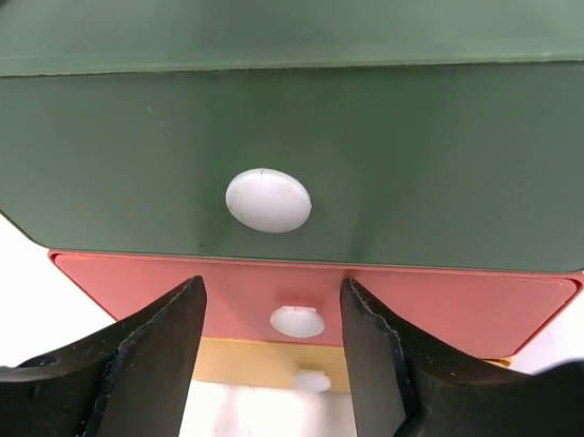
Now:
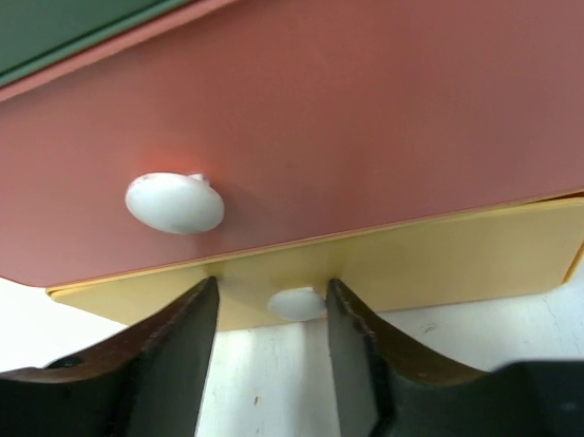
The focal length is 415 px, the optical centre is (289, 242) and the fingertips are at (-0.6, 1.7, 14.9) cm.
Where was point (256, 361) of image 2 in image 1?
[252, 412]
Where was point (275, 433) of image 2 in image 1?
out of view
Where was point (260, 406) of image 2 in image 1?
out of view
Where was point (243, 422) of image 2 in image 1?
out of view
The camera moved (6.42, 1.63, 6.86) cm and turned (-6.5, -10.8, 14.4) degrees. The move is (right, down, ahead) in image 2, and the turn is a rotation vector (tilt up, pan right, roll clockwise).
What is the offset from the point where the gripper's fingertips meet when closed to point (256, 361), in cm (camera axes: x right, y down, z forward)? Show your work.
In image 1: (252, 412)
Lens distortion: small
Corrected for the turn = (252, 412) rotated by (6.5, 10.8, -14.4) degrees = (366, 355)
Shift in x = 366 - 256 = 110 px
Pixels from centre = 366 - 289 = 77 px
Depth = (focal length × move right - pixels from centre × move ahead) / shift = (415 × 6.42 - 77 × 6.86) / 110 = (2664.3 - 528.22) / 110 = 2136.08 / 110 = 19.4 cm
Right of the camera = (x - centre x) × depth / focal length = (256 - 289) × 19.4 / 415 = -1.5 cm
Down from the camera = (y - centre y) × depth / focal length = (361 - 242) × 19.4 / 415 = 5.6 cm
From the fingertips = (right, down, depth) - fingertips = (-1.5, 5.6, 19.4) - (-0.6, 1.7, 14.9) = (-0.9, 3.9, 4.5) cm
Between the fingers? no
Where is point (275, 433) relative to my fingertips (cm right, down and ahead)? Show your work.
In image 1: out of view, so can't triangulate
Estimated depth ≈ 17.3 cm
Right of the camera = (x - centre x) × depth / focal length = (275 - 289) × 17.3 / 415 = -0.6 cm
Down from the camera = (y - centre y) × depth / focal length = (433 - 242) × 17.3 / 415 = 8.0 cm
From the fingertips = (right, down, depth) - fingertips = (-0.6, 8.0, 17.3) - (-0.6, 1.7, 14.9) = (0.0, 6.3, 2.4) cm
Between the fingers? no
